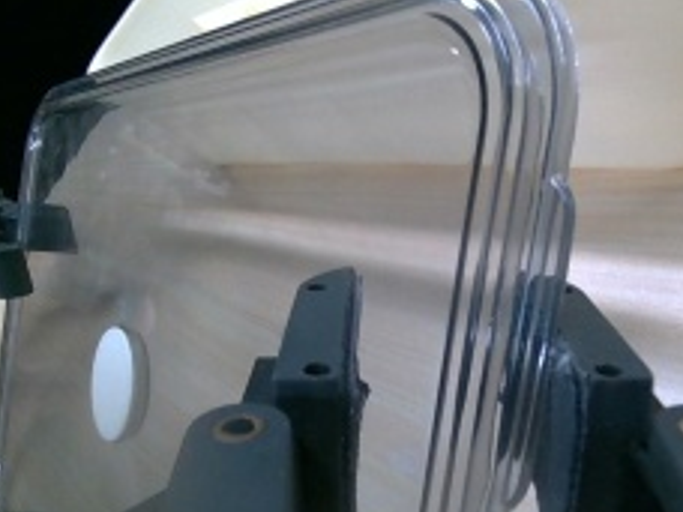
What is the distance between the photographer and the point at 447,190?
207 millimetres

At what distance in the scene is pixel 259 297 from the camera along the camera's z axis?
25.8 cm

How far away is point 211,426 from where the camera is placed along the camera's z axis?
0.234 feet

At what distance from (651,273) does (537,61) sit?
0.254 feet

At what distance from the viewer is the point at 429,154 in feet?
0.70

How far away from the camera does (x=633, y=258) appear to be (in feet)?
0.51

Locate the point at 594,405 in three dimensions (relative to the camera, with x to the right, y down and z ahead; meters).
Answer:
(0.029, 0.017, 0.072)

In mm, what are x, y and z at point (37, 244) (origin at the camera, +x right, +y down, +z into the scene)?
(-144, -5, 316)

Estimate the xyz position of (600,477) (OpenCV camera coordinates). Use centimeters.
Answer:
(3.1, 2.6, 7.4)

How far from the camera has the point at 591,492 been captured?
0.07 metres

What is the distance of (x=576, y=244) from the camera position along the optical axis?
0.557 ft

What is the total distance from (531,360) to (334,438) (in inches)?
1.18

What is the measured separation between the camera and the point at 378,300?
0.21 metres

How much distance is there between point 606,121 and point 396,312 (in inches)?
3.29

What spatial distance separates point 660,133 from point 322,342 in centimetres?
10.7

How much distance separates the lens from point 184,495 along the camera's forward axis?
2.38 inches
